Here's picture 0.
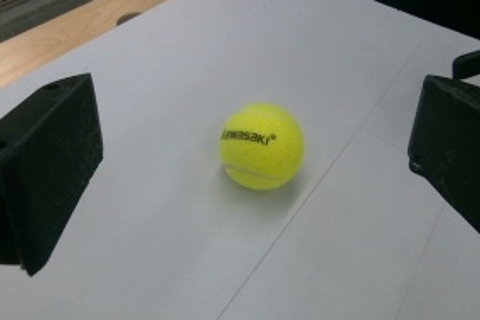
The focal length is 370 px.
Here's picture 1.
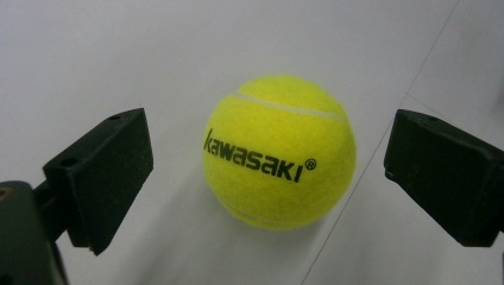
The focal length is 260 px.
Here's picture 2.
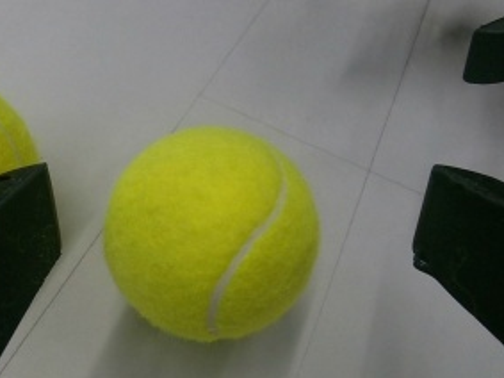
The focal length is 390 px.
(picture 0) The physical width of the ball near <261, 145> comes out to 2.5 inches.
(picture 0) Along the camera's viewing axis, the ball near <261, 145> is 10.2 inches out.
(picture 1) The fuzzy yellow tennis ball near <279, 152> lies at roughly 3.3 inches from the camera.
